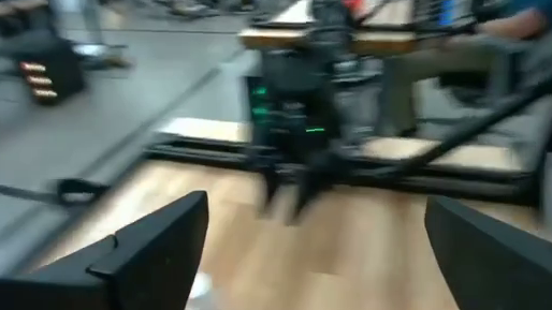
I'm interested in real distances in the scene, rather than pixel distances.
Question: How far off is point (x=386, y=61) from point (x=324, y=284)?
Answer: About 1.36 meters.

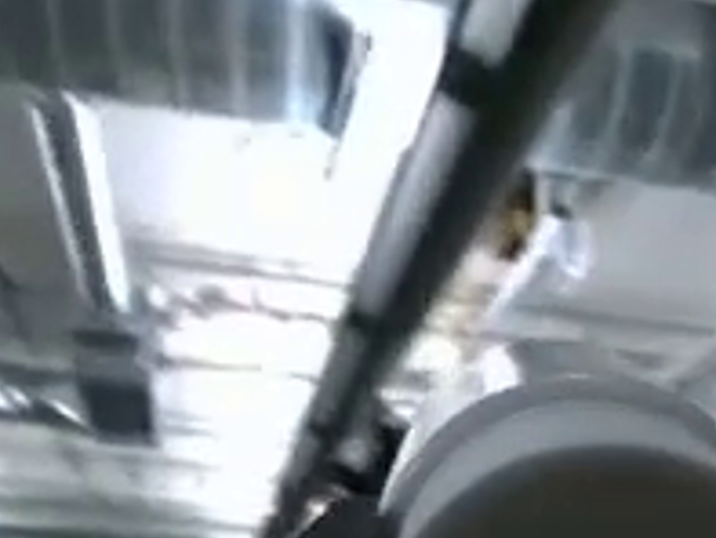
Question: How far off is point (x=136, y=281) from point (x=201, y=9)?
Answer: About 1.87 meters.

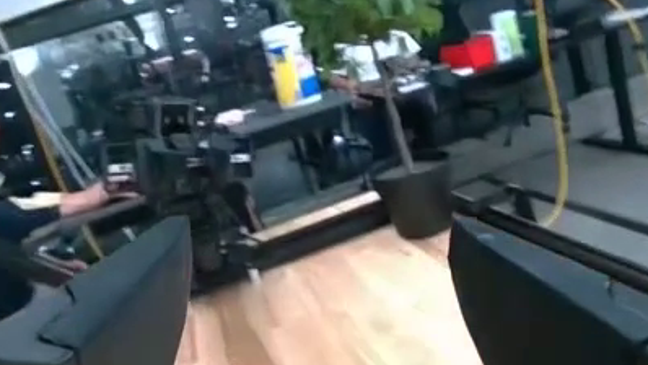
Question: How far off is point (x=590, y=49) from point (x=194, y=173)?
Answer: About 3.61 meters.

